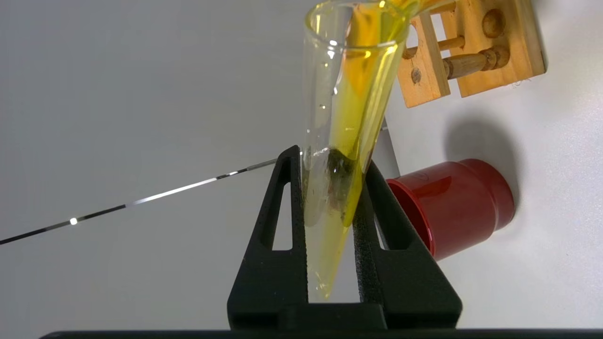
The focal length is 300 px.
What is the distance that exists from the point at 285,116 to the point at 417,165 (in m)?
0.18

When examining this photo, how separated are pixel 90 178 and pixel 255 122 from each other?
199 mm

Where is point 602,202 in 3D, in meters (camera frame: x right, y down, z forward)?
(0.197, 0.023, 0.196)

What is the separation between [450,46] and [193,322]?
405mm

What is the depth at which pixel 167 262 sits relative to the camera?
365 mm

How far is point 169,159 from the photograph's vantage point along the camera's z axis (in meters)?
0.36

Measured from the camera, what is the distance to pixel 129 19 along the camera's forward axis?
0.35 metres

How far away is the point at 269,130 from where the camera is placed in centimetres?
38.9

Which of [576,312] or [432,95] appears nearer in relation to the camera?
[432,95]

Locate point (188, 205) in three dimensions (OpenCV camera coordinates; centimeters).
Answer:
(-13.4, 4.7, 36.8)

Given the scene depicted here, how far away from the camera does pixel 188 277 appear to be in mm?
371

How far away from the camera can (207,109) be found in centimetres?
37.1

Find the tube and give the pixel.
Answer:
(346, 117)

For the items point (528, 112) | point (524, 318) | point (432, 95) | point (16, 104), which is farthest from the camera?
point (16, 104)

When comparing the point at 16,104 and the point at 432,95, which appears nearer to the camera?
the point at 432,95

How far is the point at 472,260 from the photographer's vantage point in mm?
333

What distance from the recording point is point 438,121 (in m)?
0.32

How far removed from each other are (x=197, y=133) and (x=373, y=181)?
302 mm
